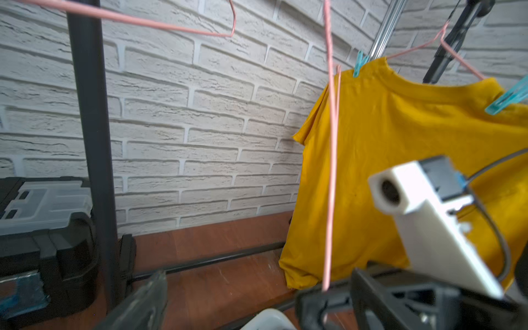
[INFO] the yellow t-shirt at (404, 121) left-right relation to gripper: right
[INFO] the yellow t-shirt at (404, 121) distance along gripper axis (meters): 0.282
